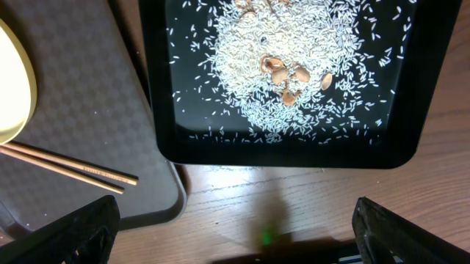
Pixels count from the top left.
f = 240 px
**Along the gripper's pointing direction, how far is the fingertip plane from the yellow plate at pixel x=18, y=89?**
8.1 in ahead.

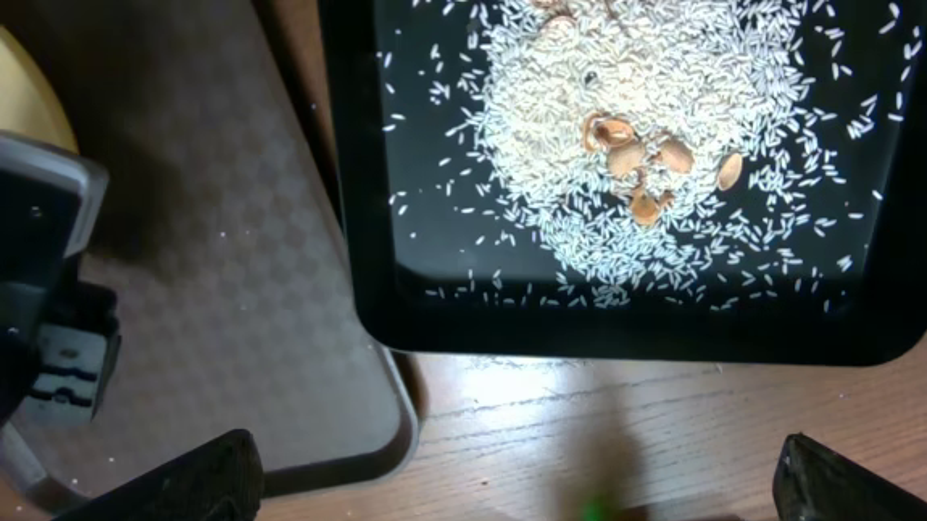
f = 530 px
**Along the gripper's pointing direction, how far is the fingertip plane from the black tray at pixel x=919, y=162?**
6.8 in ahead.

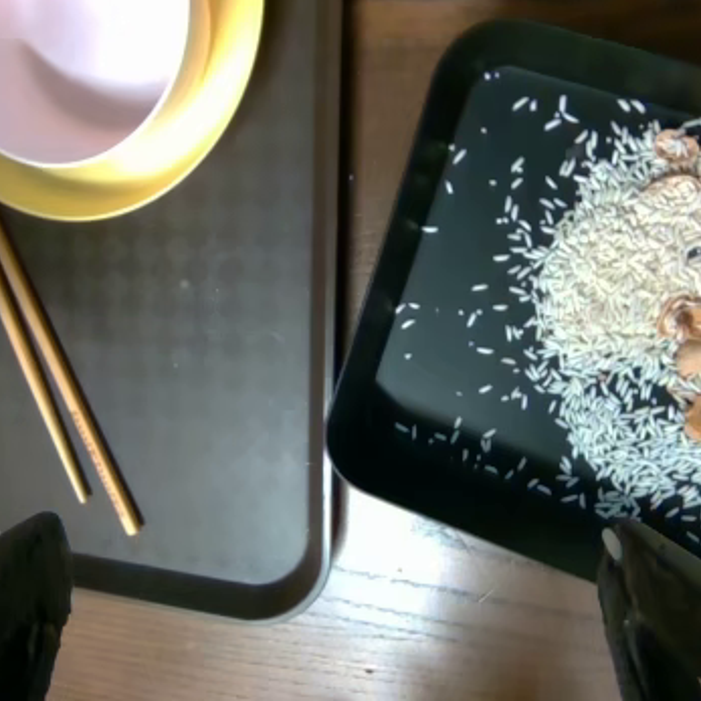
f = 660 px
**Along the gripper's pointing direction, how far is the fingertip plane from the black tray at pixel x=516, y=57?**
7.8 in ahead.

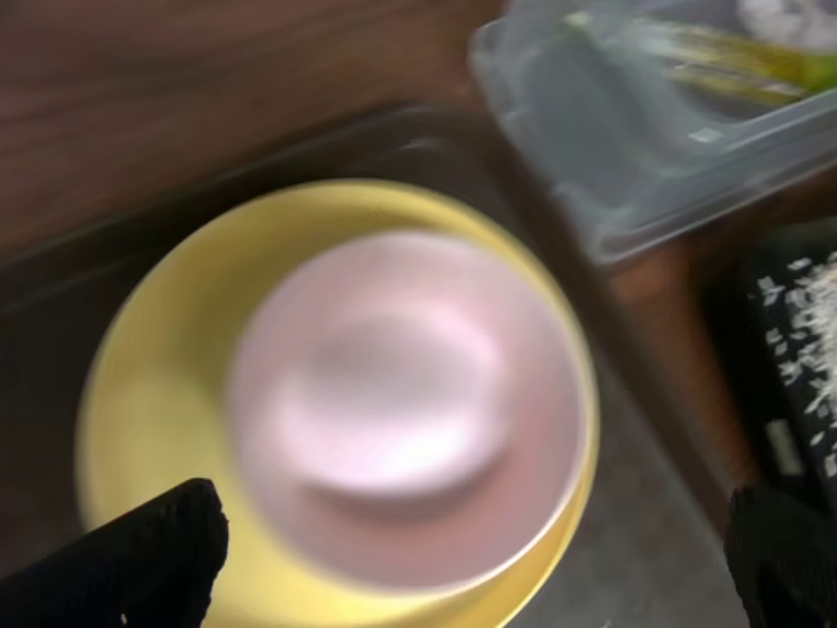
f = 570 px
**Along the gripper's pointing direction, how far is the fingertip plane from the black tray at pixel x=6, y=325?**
4.6 in ahead.

